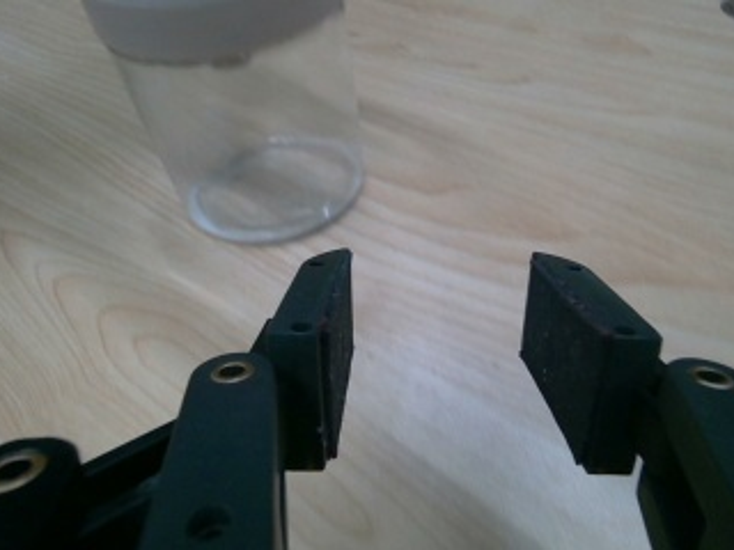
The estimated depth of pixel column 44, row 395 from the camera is 0.17 m.
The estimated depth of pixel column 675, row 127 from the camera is 0.23 m.
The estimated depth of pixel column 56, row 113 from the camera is 0.29 m.
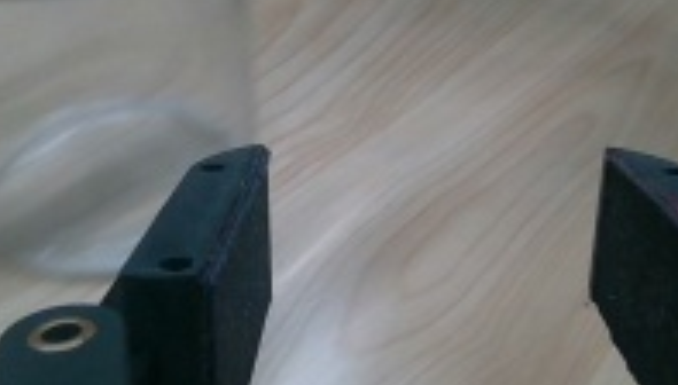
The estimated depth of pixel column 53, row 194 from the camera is 0.17 m.
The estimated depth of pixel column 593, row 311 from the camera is 0.18 m.
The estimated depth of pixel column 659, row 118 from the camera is 0.24 m.
